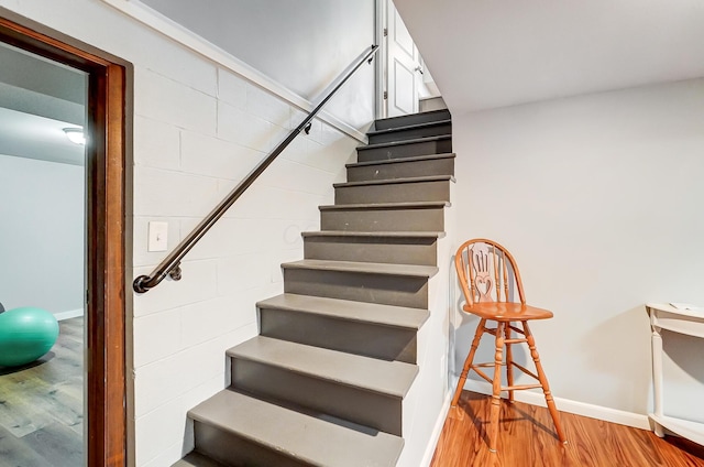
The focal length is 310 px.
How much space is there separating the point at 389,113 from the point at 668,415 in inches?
128

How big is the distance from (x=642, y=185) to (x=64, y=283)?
6.72 m

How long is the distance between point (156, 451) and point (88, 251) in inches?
33.1

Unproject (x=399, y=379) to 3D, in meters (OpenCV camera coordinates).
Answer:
(0.20, 0.60, 1.30)

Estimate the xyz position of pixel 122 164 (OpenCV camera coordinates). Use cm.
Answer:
(-85, -26, 117)

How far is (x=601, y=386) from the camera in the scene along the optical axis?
194cm

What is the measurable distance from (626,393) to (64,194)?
680 cm

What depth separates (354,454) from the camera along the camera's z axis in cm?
114

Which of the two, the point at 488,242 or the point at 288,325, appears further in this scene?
the point at 488,242

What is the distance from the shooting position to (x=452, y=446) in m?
1.70

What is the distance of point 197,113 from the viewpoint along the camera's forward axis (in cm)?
142

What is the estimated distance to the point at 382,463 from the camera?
1.09 metres

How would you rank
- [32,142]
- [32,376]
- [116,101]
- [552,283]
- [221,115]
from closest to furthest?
1. [116,101]
2. [221,115]
3. [552,283]
4. [32,376]
5. [32,142]

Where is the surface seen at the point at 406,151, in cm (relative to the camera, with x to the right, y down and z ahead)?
(46, -69, 265)

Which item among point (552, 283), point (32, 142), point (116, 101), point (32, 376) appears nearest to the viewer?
point (116, 101)

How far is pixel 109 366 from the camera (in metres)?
1.15

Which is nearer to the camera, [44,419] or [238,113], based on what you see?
[238,113]

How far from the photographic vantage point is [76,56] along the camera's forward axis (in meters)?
1.06

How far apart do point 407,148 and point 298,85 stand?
101 cm

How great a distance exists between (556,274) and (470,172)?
2.89 ft

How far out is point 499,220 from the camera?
2178 mm

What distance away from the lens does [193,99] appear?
1404 millimetres

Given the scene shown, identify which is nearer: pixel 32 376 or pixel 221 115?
pixel 221 115
